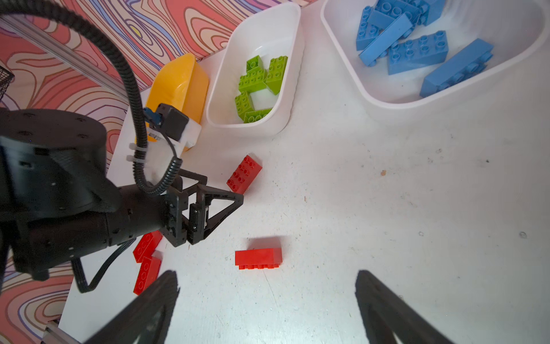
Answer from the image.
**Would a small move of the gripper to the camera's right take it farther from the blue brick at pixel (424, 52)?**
no

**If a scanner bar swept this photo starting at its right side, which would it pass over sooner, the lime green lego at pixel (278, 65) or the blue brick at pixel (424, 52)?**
the blue brick

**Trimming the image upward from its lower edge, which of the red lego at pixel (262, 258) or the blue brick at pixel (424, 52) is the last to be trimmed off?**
the blue brick

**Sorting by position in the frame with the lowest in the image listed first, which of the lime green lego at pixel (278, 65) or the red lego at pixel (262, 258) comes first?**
the red lego

